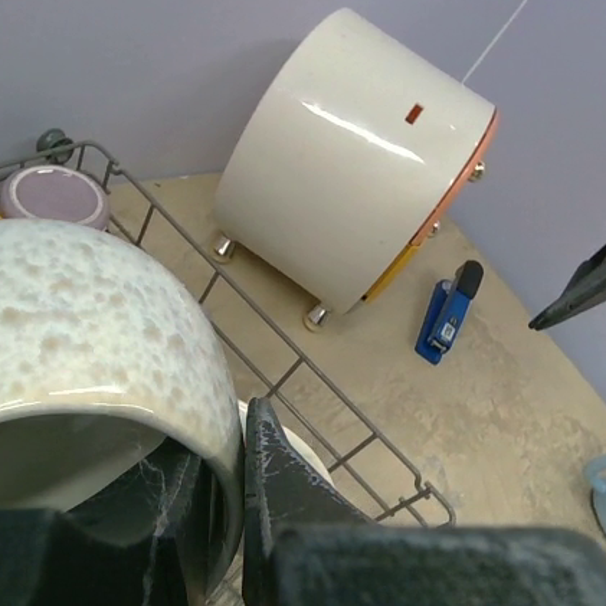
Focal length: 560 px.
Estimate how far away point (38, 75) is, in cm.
45.3
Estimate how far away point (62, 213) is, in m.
0.430
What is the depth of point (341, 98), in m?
0.445
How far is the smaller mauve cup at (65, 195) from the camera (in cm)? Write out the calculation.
Actual size ≈ 7.9 cm
Opposite edges: (1, 188), (107, 201)
Size in the image = √((107 − 1)² + (201 − 188)²) = 107 px
Depth = focal length × actual size ÷ size in the image = 560 × 7.9 ÷ 107 = 41.3 cm
